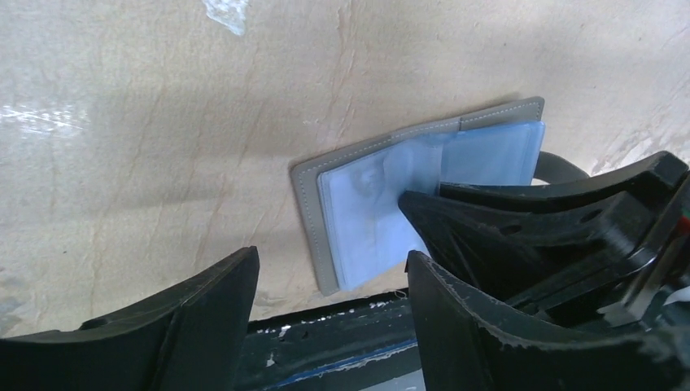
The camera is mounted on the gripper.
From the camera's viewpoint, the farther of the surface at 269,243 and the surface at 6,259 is the surface at 269,243.
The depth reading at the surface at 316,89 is sixteen centimetres.
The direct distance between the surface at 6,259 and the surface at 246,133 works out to eleven centimetres.
